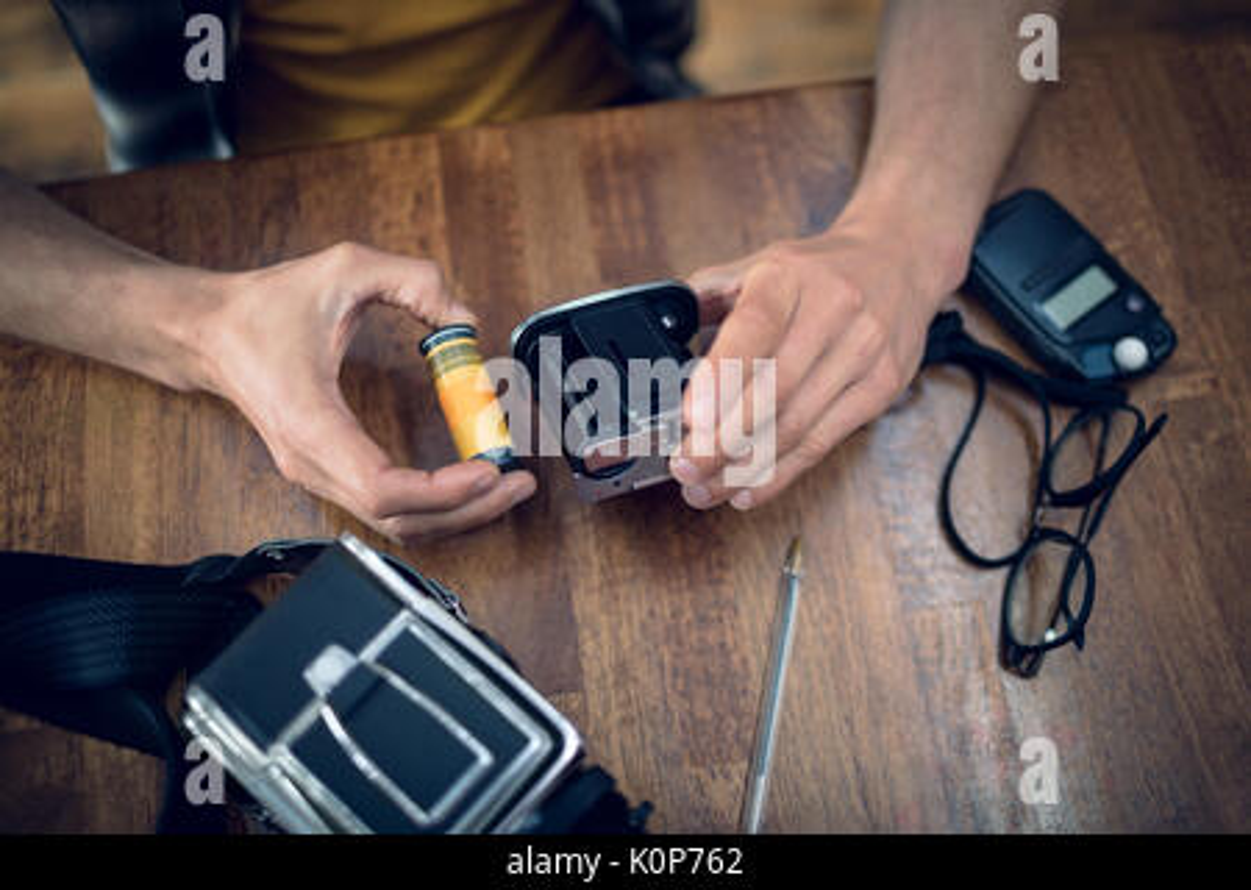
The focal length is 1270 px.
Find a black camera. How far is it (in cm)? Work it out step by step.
Position in the image: (390, 713)
Endpoints: (223, 652), (640, 807)
Apparent size = √((640 − 223)² + (807 − 652)²) = 445 px
True size ≈ 14.9 cm
Depth = focal length × true size / apparent size = 1270 × 14.9 / 445 = 42.5 cm
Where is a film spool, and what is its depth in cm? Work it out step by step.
Position in the image: (468, 396)
Endpoints: (440, 329), (501, 471)
Apparent size = √((501 − 440)² + (471 − 329)²) = 155 px
True size ≈ 6.3 cm
Depth = focal length × true size / apparent size = 1270 × 6.3 / 155 = 51.6 cm
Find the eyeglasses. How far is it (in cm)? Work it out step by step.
Position in the image: (1057, 488)
Endpoints: (1027, 674), (1071, 385)
Apparent size = √((1071 − 1027)² + (674 − 385)²) = 292 px
True size ≈ 12.5 cm
Depth = focal length × true size / apparent size = 1270 × 12.5 / 292 = 54.4 cm
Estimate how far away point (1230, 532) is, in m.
0.543
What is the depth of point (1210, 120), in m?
0.606
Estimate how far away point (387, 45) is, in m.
0.678
